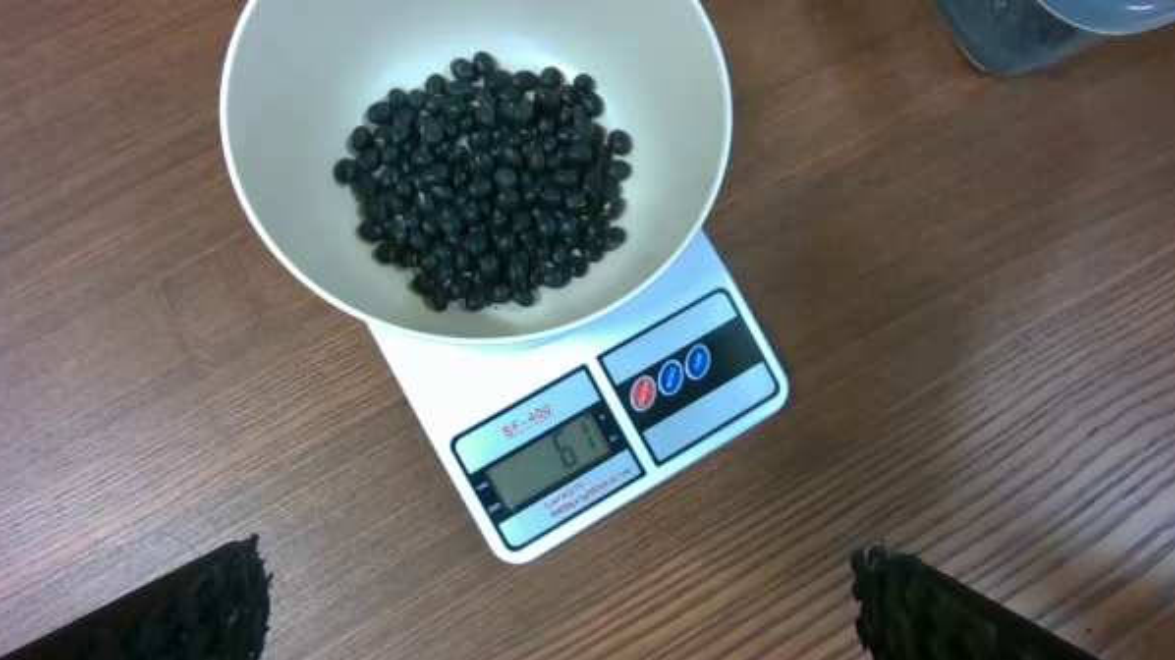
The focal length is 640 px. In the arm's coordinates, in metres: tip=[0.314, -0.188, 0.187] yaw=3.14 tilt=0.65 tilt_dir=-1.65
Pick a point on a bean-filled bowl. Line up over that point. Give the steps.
Bean-filled bowl: at (403, 189)
Spot straight below the gripper: (552, 512)
Offset right in the image: about -0.063 m
Offset up in the image: about 0.131 m
Image right, in the arm's axes = (cos(yaw), sin(yaw)) = (cos(3.14), sin(3.14)) = (-1.000, 0.002)
Image up, in the arm's axes = (-sin(yaw), cos(yaw)) = (-0.002, -1.000)
Move = offset right * image right + offset up * image up = -0.063 * (-1.000, 0.002) + 0.131 * (-0.002, -1.000) = (0.063, -0.131) m
Target = tip + move = (0.314, -0.188) + (0.063, -0.131) = (0.377, -0.319) m
Length of the move = sqrt(0.063^2 + (-0.131)^2) = 0.145 m
Lined up before moving (within 0.02 m)? 0.145 >= 0.02, so no
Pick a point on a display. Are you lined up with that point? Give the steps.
Display: at (572, 448)
Spot straight below the gripper: (552, 512)
Offset right in the image: about 0.009 m
Offset up in the image: about 0.027 m
Image right, in the arm's axes = (cos(yaw), sin(yaw)) = (cos(3.14), sin(3.14)) = (-1.000, 0.002)
Image up, in the arm's axes = (-sin(yaw), cos(yaw)) = (-0.002, -1.000)
Move = offset right * image right + offset up * image up = 0.009 * (-1.000, 0.002) + 0.027 * (-0.002, -1.000) = (-0.009, -0.027) m
Target = tip + move = (0.314, -0.188) + (-0.009, -0.027) = (0.305, -0.215) m
Length of the move = sqrt((-0.009)^2 + (-0.027)^2) = 0.028 m
Lined up (within 0.02 m)? 0.028 >= 0.02, so no
